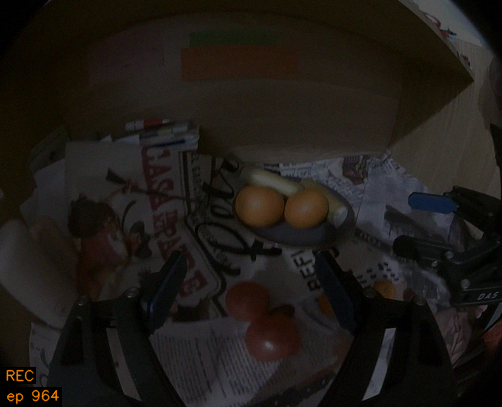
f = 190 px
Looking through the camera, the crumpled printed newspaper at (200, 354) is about 13.6 cm away.
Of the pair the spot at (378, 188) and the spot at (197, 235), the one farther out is the spot at (378, 188).
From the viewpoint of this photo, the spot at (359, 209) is 31.7 cm away.
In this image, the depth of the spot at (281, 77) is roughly 29.3 cm.
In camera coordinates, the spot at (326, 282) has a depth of 9.4 cm.
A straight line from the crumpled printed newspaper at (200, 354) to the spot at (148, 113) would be 35.7 cm long.
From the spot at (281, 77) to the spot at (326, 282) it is 33.4 cm.
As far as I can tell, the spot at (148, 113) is 27.7 cm from the camera.
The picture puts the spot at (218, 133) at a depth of 33.7 cm.
